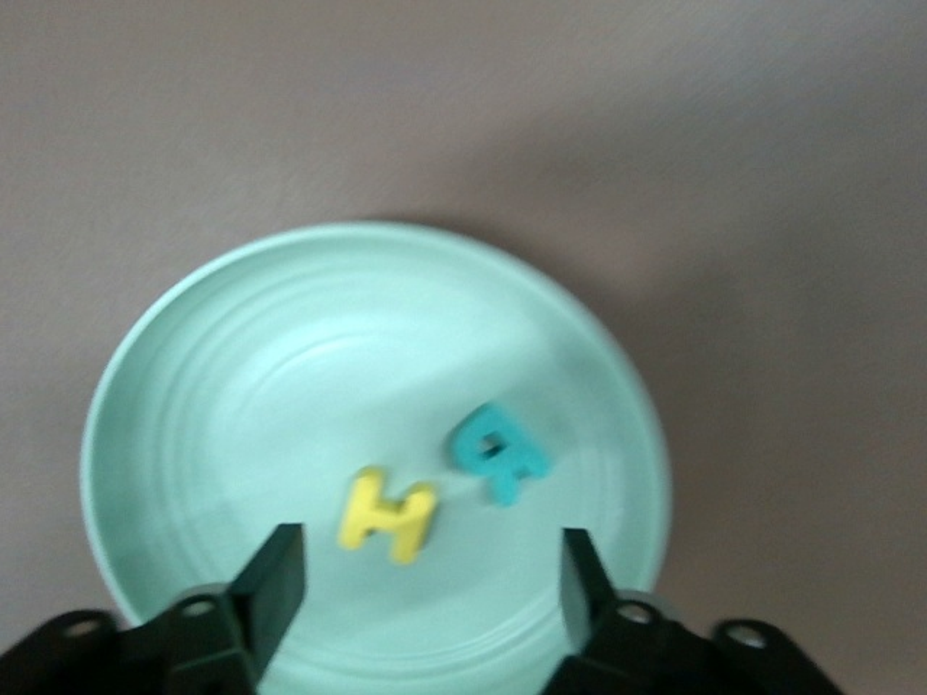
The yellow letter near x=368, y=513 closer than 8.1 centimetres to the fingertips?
Yes
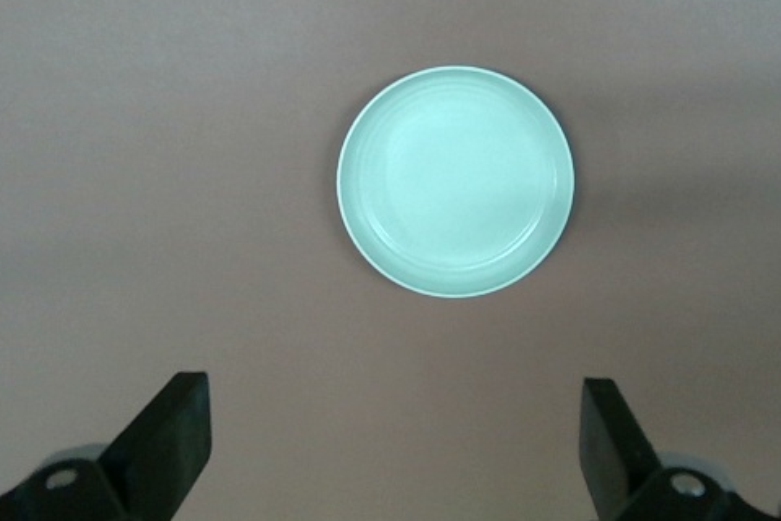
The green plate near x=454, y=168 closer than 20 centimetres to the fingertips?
No
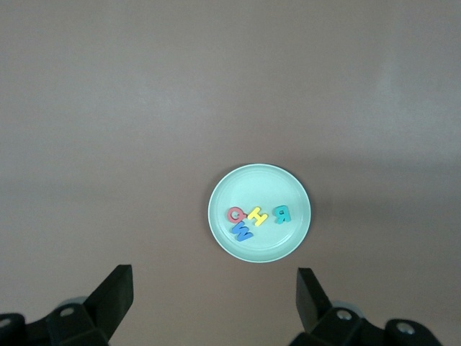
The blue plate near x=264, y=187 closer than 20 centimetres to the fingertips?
No
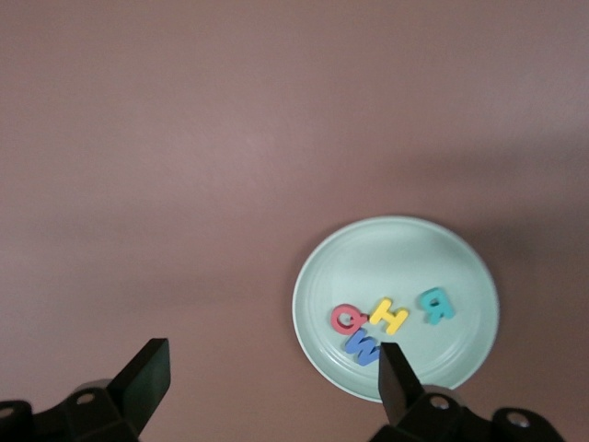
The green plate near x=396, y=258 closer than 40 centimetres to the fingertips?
Yes
